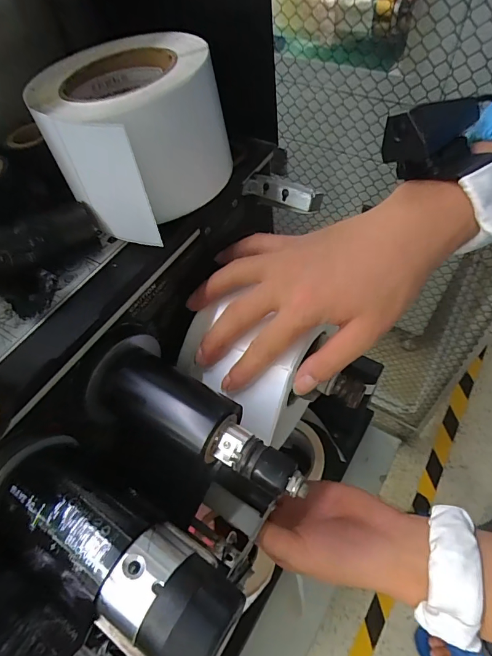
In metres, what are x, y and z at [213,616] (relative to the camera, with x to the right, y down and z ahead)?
(-0.015, 0.135, 0.187)

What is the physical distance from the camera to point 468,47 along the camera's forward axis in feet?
1.405

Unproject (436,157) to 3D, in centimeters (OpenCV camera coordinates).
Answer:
(12.3, -11.0, 25.7)

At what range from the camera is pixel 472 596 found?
0.853ft

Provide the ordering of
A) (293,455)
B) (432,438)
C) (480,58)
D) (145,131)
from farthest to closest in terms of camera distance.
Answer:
(432,438)
(293,455)
(480,58)
(145,131)

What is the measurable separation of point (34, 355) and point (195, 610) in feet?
0.623

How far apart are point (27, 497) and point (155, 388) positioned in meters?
0.093

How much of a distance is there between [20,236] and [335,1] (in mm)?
455

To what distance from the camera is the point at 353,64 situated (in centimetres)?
50.4

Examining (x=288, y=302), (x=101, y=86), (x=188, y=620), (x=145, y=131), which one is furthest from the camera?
(x=101, y=86)

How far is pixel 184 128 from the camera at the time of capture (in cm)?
26.4

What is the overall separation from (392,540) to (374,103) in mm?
511

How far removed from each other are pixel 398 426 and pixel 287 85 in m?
0.902

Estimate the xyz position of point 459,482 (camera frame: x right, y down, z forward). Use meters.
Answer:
(0.584, 0.421, 1.090)

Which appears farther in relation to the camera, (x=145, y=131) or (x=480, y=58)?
(x=480, y=58)

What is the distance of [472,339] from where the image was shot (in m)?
0.738

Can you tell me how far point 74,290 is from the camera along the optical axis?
279 mm

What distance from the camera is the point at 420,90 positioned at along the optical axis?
1.606 ft

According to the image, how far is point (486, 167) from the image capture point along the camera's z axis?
0.792 feet

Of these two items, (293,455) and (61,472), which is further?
(293,455)

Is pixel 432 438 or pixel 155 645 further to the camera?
pixel 432 438

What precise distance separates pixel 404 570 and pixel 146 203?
0.307 metres

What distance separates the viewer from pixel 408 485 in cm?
109.9
